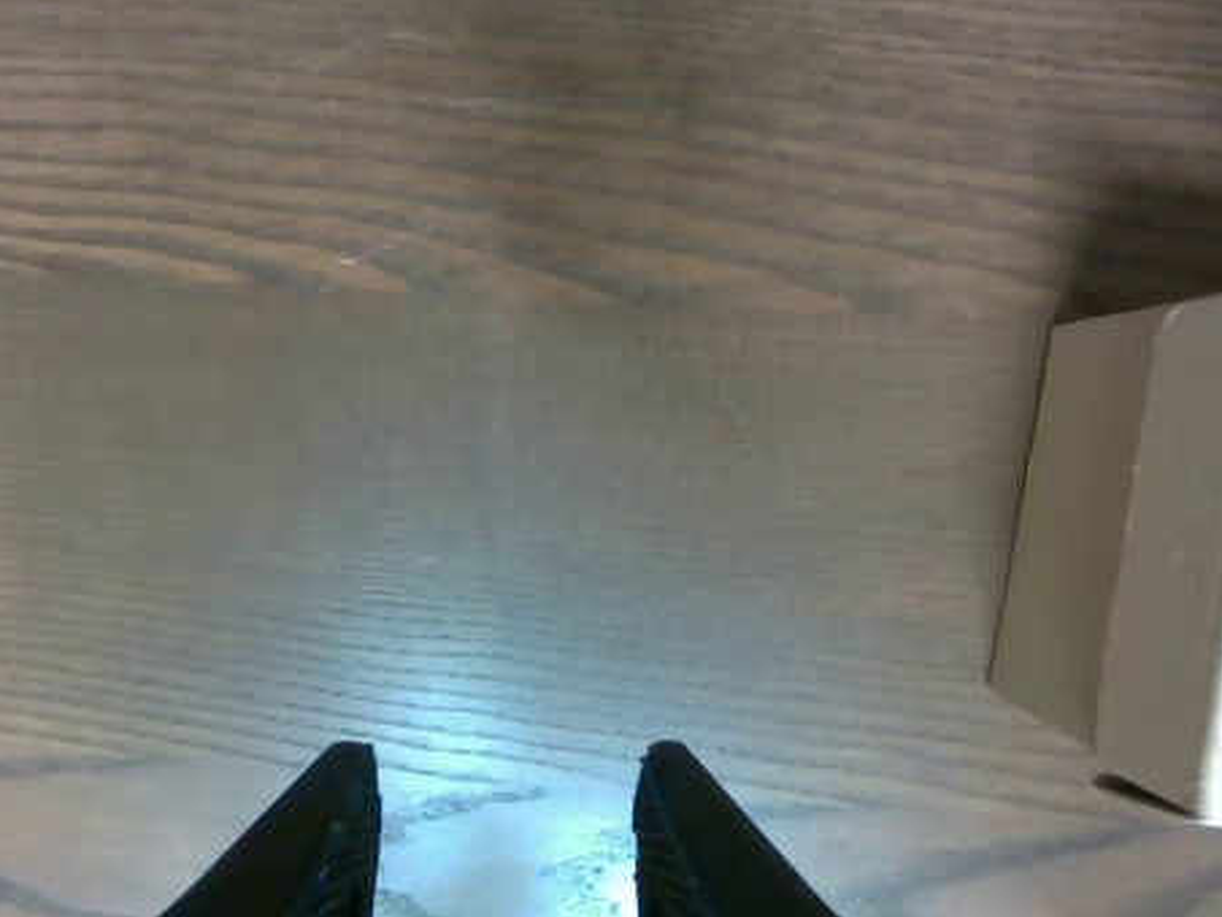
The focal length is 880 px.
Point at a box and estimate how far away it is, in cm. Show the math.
Pixel: (1180, 601)
Endpoints: (1173, 307), (1173, 807)
Apparent span = 807 - 307 = 500 px
Physical span ≈ 13.6 cm
Depth = focal length × physical span / apparent span = 880 × 13.6 / 500 = 23.9 cm
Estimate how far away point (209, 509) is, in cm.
33.0
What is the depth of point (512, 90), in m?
0.320
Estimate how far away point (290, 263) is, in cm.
32.6
